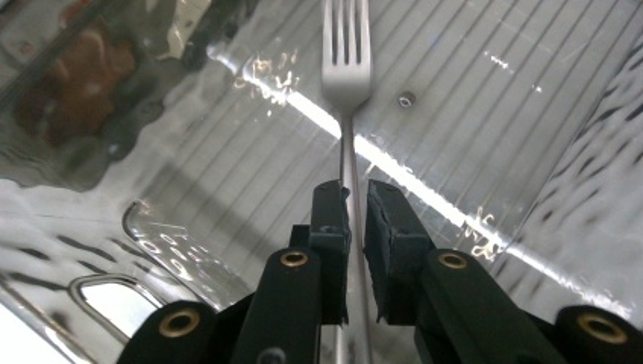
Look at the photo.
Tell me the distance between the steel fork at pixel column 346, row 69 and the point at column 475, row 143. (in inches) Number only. 2.8
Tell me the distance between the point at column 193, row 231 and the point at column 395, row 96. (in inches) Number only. 4.5
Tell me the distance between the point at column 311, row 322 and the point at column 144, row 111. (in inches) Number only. 5.5
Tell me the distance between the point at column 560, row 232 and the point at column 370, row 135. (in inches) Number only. 3.3
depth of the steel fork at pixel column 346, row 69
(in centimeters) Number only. 16.1
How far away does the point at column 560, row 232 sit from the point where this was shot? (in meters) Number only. 0.121
